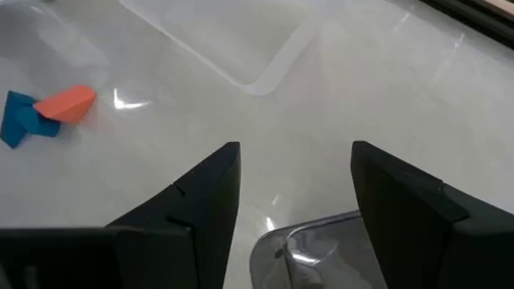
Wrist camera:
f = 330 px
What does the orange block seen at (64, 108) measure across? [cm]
3.6 cm
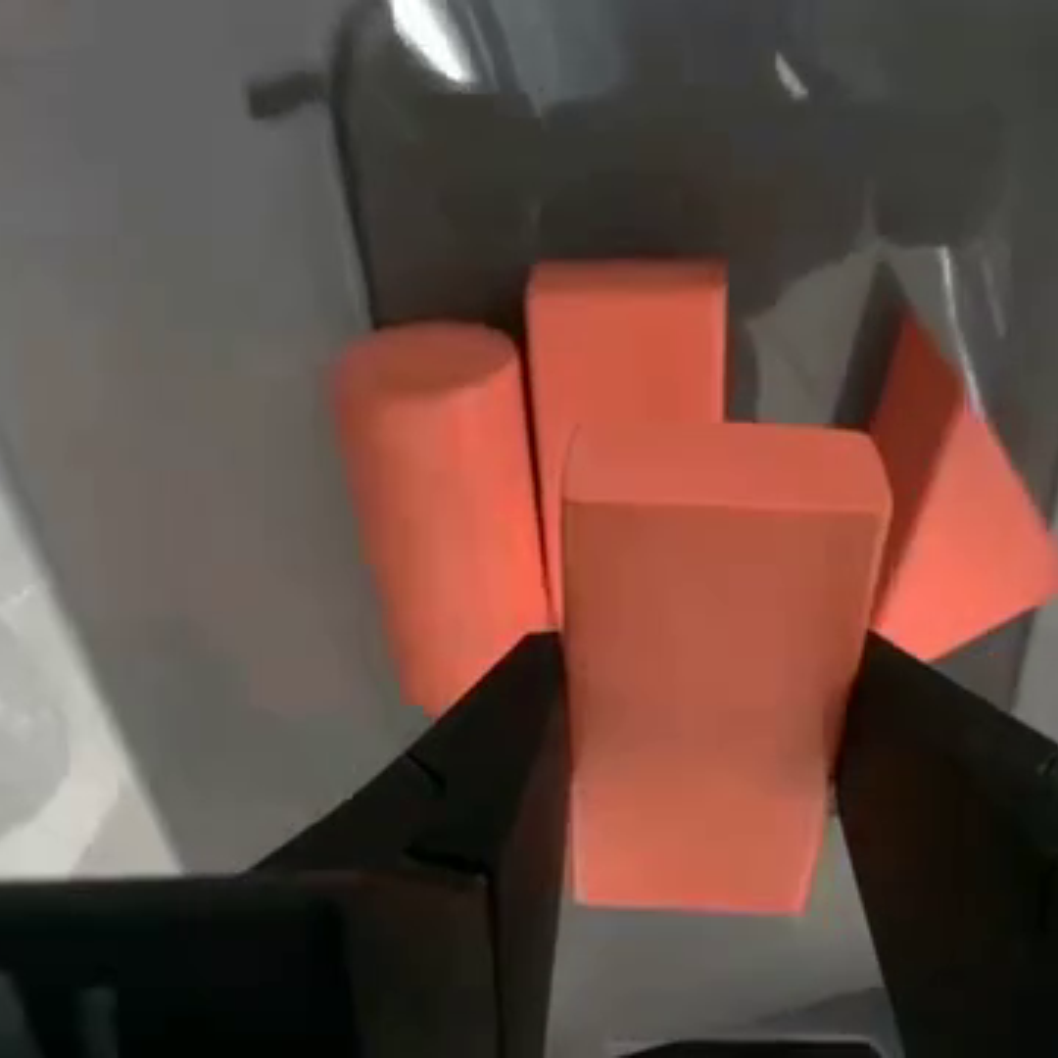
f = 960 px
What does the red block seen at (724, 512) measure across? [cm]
2.8 cm
